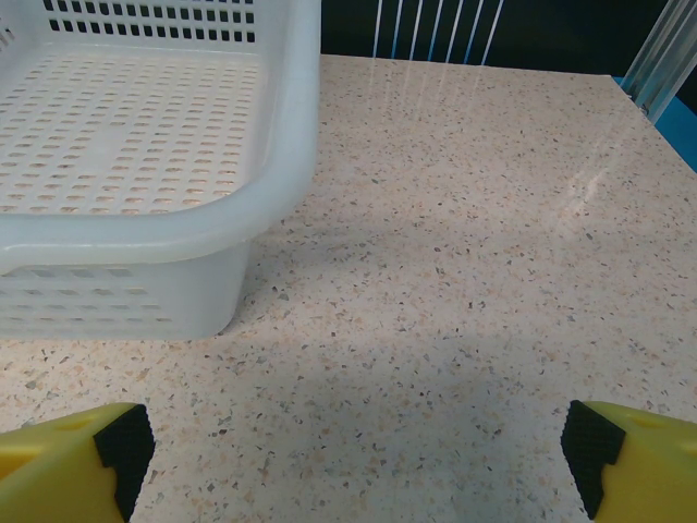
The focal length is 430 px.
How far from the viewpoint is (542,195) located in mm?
280

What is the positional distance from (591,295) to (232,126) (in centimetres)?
24.8

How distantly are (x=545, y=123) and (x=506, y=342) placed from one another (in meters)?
0.221

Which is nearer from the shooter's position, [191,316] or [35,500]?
[35,500]

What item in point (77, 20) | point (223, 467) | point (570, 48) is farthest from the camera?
point (570, 48)

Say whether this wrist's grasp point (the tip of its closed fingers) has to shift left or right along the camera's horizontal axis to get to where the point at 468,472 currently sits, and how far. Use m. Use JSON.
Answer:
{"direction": "right", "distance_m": 0.045}

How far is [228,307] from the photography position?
0.558 feet

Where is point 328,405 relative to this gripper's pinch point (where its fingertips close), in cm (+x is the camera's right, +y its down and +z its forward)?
(-1.0, 2.4, 8.4)

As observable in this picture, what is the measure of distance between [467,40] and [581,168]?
0.188 m

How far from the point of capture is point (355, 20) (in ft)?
1.294

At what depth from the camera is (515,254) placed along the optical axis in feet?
0.798

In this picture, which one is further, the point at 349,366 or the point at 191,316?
the point at 349,366

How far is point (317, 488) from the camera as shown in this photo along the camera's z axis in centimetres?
15.6

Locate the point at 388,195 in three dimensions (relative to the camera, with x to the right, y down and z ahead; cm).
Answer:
(2.4, -4.4, 26.8)

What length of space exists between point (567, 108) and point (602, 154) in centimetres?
6.6

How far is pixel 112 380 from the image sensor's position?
0.580ft

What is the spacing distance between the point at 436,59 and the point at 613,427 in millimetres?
419

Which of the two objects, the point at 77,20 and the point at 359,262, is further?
the point at 77,20

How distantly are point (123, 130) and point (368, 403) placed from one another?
24.1 cm

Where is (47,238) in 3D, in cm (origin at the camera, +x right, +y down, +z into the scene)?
(-6.5, -0.6, 9.0)

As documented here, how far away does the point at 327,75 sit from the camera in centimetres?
36.6

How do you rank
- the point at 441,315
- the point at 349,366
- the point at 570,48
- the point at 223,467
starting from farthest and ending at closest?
the point at 570,48, the point at 441,315, the point at 349,366, the point at 223,467

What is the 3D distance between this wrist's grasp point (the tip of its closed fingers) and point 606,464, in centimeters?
4.9

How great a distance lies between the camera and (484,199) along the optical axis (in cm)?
27.3

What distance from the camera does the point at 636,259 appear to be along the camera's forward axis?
0.813 ft

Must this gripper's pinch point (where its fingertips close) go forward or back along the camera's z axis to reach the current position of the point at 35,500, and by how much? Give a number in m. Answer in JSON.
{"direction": "back", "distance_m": 0.030}

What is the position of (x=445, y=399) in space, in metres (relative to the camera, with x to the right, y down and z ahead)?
(0.041, 0.057, 0.183)
